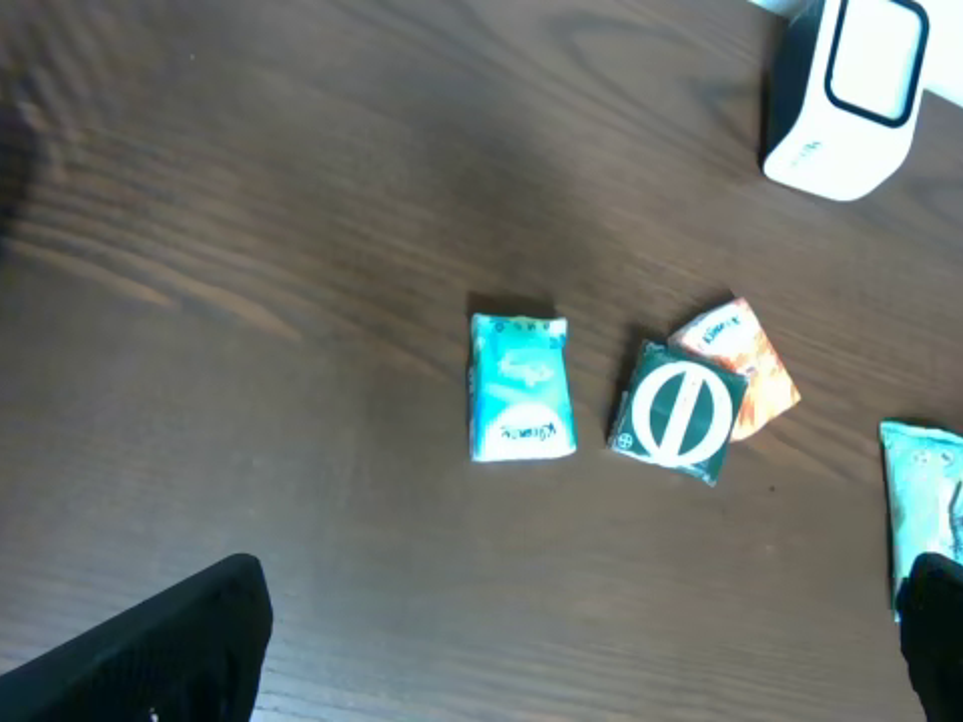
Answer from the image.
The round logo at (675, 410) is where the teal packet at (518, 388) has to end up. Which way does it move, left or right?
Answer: Right
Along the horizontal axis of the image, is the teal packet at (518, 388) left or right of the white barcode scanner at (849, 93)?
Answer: Left
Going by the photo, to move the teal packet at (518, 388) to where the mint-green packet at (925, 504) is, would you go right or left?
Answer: Right
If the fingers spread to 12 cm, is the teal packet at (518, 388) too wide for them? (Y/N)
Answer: N
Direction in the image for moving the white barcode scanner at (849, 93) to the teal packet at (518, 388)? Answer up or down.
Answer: Down
